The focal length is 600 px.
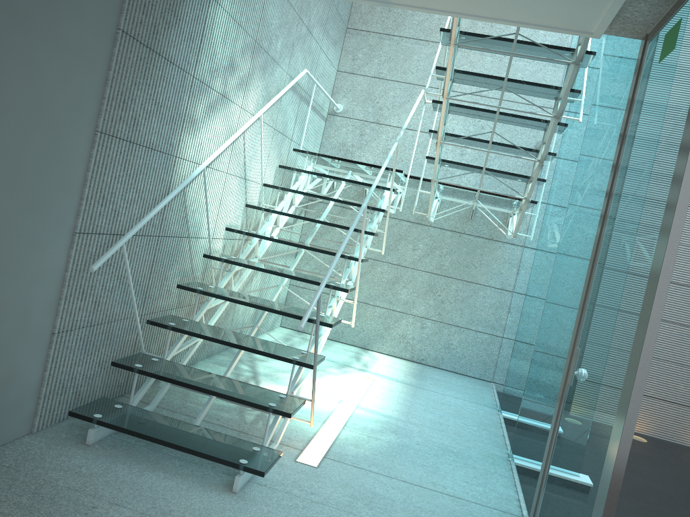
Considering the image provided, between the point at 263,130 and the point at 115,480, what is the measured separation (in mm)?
2481

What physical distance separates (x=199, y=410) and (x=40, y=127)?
5.22 feet

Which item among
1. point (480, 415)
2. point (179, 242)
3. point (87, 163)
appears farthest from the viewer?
point (480, 415)

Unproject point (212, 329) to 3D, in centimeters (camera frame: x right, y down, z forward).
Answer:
(-65, 45, 292)

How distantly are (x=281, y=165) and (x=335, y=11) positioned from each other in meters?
1.68

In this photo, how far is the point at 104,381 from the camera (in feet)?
9.11

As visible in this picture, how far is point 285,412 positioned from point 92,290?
0.96 metres

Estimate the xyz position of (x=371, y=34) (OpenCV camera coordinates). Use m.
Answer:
(0.24, -1.85, 5.43)

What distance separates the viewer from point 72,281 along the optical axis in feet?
7.76

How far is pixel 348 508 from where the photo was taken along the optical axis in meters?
2.31

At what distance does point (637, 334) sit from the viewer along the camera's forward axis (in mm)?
1621

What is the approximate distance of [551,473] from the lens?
7.33 ft

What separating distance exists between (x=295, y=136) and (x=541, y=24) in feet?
8.72

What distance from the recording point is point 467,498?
2.65 m

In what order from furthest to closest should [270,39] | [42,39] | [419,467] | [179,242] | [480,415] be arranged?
[480,415]
[270,39]
[179,242]
[419,467]
[42,39]

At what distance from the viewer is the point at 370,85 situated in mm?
5427

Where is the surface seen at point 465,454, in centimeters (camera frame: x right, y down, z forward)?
(65, 117, 321)

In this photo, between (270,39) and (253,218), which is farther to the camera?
(253,218)

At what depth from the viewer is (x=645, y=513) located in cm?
311

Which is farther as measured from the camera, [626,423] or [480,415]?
[480,415]

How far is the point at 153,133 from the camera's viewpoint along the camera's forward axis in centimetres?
270

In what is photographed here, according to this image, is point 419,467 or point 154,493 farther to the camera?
point 419,467

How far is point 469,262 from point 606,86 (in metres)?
2.47
